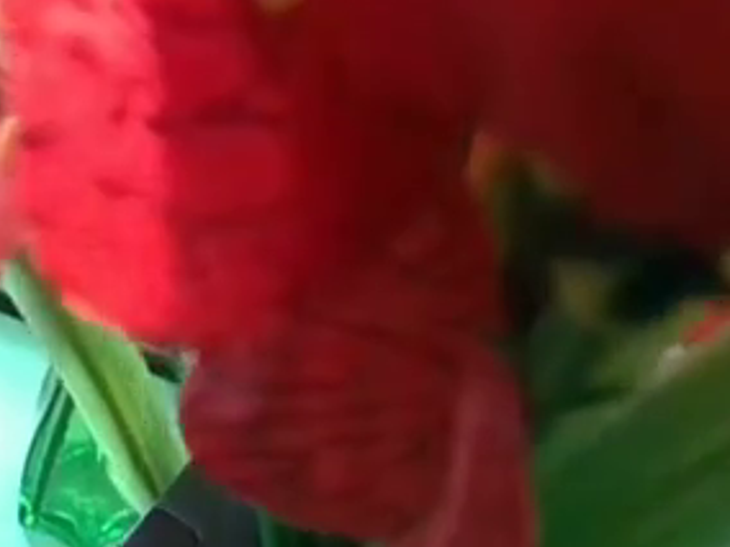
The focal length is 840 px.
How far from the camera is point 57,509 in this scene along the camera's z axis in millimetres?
317

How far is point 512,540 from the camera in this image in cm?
6.3

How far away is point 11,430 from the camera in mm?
364

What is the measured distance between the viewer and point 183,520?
70mm

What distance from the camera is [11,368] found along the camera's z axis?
40.1cm
